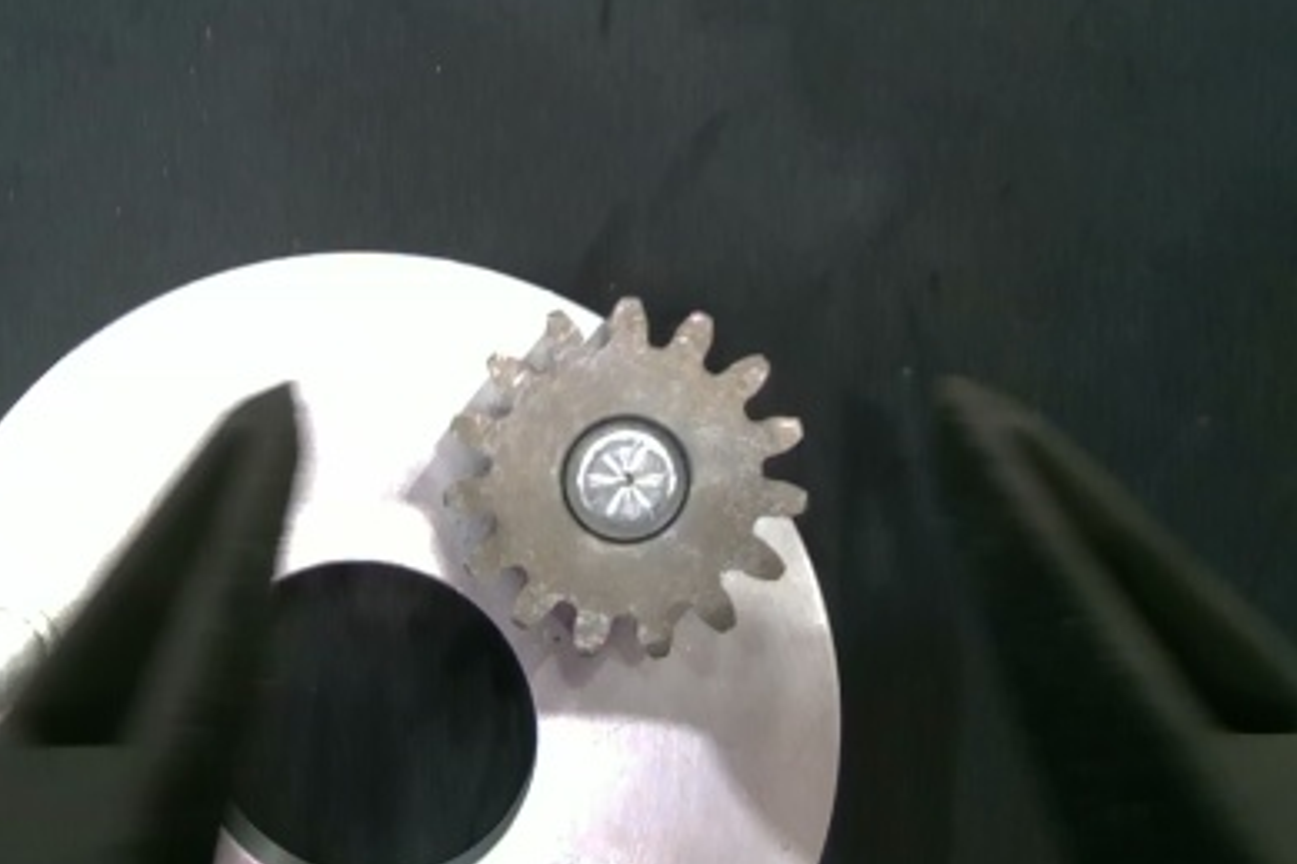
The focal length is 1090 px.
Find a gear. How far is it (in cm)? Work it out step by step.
Pixel: (625, 492)
Edge pixels: (621, 617), (636, 300)
Apparent size = sqrt((636 - 621)^2 + (617 - 300)^2) = 317 px
True size: about 3.4 cm
Depth = focal length * true size / apparent size = 1090 * 3.4 / 317 = 11.7 cm
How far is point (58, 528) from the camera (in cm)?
15.7
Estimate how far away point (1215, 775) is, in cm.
7.5
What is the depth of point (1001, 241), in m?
0.153
